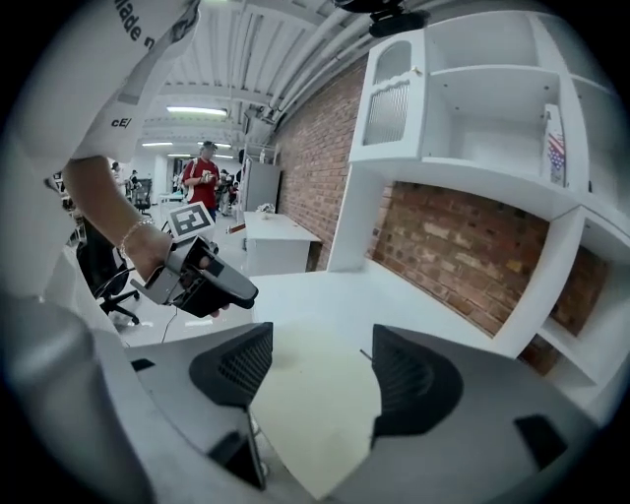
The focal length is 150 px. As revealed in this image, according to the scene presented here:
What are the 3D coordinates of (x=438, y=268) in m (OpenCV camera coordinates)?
(0.519, 0.067, 0.535)

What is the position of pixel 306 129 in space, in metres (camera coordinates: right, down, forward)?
(-0.141, -1.578, 1.582)

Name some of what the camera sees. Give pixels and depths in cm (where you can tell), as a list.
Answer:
- brick wall [452,246]: 48.4 cm
- board [316,414]

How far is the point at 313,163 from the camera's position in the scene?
145.5 cm

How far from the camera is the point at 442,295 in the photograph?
514 millimetres

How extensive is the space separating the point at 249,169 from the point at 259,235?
64.64 inches

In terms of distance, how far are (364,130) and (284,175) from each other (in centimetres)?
208.2

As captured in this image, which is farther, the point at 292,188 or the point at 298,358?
the point at 292,188

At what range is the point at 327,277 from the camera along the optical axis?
68.5 centimetres

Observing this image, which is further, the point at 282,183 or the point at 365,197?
the point at 282,183

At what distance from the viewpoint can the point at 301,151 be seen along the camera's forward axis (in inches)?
67.18

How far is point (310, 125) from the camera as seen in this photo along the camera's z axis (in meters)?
1.50

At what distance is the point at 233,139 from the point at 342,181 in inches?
200.89

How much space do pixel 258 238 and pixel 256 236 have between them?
3.2 cm

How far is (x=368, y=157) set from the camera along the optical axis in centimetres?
45.6

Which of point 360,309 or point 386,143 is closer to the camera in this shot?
point 386,143

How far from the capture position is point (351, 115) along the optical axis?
0.92m

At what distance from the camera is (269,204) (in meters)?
1.68
